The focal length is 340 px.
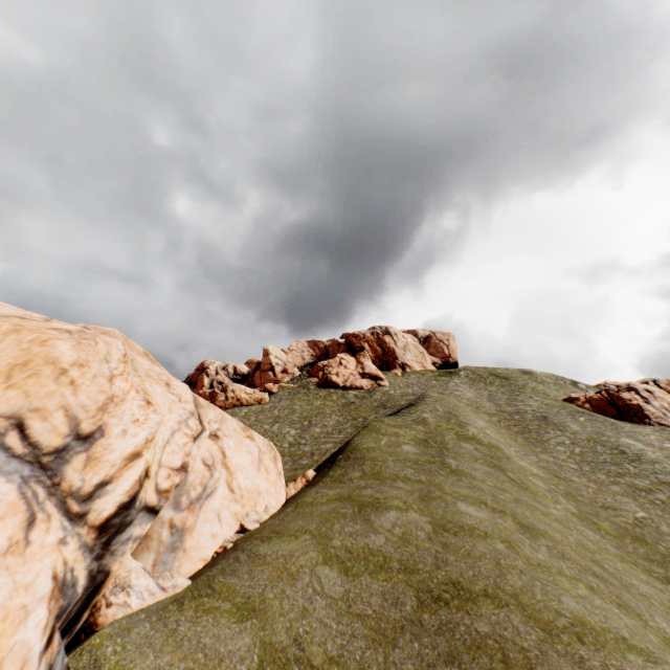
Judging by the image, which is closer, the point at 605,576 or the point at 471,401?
the point at 605,576

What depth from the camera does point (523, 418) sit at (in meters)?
40.0

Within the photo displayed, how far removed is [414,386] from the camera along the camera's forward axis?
55875mm

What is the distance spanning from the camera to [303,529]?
12.6 meters

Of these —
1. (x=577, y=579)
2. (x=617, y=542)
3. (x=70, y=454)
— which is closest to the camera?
(x=70, y=454)

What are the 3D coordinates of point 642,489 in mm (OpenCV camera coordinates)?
(21052, 10580, 22953)

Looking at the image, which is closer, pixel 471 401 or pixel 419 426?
pixel 419 426

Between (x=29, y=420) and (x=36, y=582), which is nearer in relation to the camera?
(x=36, y=582)

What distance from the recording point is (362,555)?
36.6ft

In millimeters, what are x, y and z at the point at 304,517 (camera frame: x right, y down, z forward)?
(-1256, 7430, 13625)

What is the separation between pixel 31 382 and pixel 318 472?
54.4 feet

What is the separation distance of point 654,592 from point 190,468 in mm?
18392

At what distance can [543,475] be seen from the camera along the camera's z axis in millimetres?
22453

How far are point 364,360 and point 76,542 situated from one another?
194 feet

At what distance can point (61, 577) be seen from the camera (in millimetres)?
6625

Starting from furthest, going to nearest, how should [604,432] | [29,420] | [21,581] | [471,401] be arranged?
[471,401] > [604,432] > [29,420] > [21,581]

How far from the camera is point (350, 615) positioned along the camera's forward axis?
29.8 ft

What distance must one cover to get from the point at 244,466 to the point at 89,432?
9.51 metres

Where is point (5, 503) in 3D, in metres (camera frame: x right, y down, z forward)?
(-6.21, 3.17, 6.32)

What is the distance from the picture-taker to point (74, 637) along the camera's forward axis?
7.80 meters

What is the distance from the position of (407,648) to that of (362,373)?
53411 mm

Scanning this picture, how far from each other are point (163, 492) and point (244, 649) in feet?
15.4

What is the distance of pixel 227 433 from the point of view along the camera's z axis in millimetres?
16469
